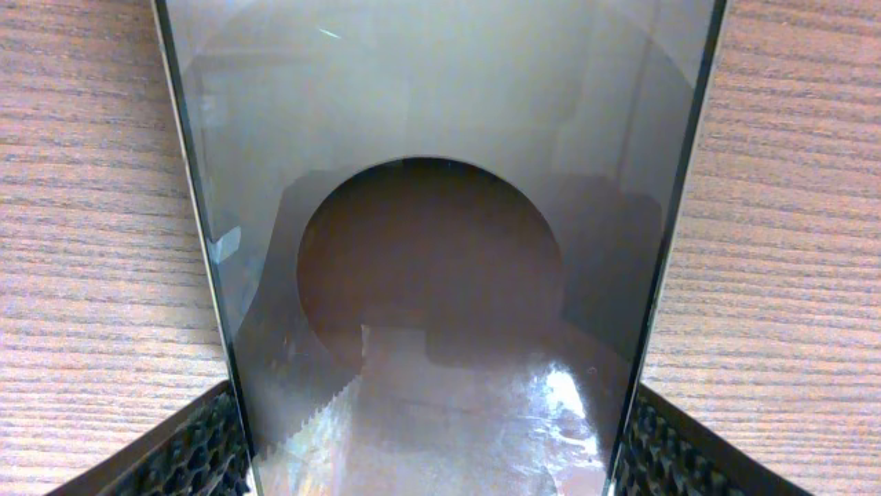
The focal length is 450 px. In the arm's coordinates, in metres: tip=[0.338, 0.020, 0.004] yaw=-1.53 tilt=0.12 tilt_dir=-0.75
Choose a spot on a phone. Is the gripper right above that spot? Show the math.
Phone: at (435, 145)
Spot straight below the gripper: (439, 407)
Offset right in the image: about -0.001 m
Offset up in the image: about 0.054 m
Image right, in the arm's axes = (cos(yaw), sin(yaw)) = (cos(-1.53), sin(-1.53)) = (0.041, -0.999)
Image up, in the arm's axes = (-sin(yaw), cos(yaw)) = (0.999, 0.041)
Move = offset right * image right + offset up * image up = -0.001 * (0.041, -0.999) + 0.054 * (0.999, 0.041) = (0.054, 0.003) m
New position = tip + move = (0.338, 0.020) + (0.054, 0.003) = (0.392, 0.023) m
Length of the move = sqrt(0.054^2 + 0.003^2) = 0.054 m
Lined up (within 0.02 m)? 0.054 >= 0.02, so no
